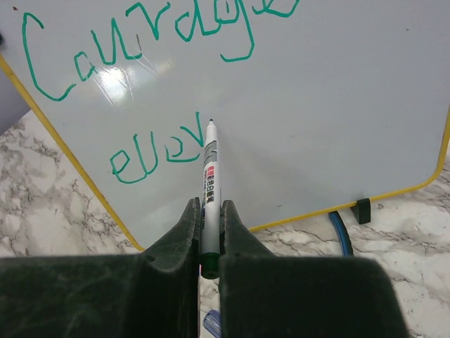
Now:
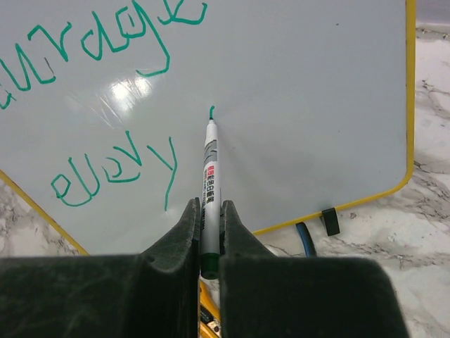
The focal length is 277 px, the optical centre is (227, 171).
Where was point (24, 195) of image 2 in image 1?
[81, 169]
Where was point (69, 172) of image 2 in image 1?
[131, 149]
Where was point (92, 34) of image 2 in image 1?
[187, 16]
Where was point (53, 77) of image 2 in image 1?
[140, 53]
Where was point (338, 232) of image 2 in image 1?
[369, 220]
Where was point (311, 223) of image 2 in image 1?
[342, 212]
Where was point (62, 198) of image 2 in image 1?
[117, 175]
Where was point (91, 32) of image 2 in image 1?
[187, 14]
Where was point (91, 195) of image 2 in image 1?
[146, 173]
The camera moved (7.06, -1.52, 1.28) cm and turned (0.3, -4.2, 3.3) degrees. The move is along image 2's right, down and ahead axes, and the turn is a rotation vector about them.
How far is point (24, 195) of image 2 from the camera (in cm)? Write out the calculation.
In image 1: (81, 169)
Lens distortion: small
Corrected for the turn = (81, 169) rotated by (-0.3, 4.2, -3.3) degrees = (106, 178)
Disparity in x = 106 - 24 = 82 px
Pixels from centre = 106 - 227 = -121 px
Depth = (focal length * move right - pixels from centre * move ahead) / disparity = (277 * 7.06 - (-121) * 1.28) / 82 = (1955.62 - (-154.88)) / 82 = 2110.5 / 82 = 25.7 cm
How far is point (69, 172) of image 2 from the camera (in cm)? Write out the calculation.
In image 1: (131, 149)
Lens distortion: small
Corrected for the turn = (131, 149) rotated by (-0.3, 4.2, -3.3) degrees = (152, 156)
Disparity in x = 152 - 69 = 83 px
Pixels from centre = 152 - 227 = -75 px
Depth = (focal length * move right - pixels from centre * move ahead) / disparity = (277 * 7.06 - (-75) * 1.28) / 83 = (1955.62 - (-96)) / 83 = 2051.62 / 83 = 24.7 cm
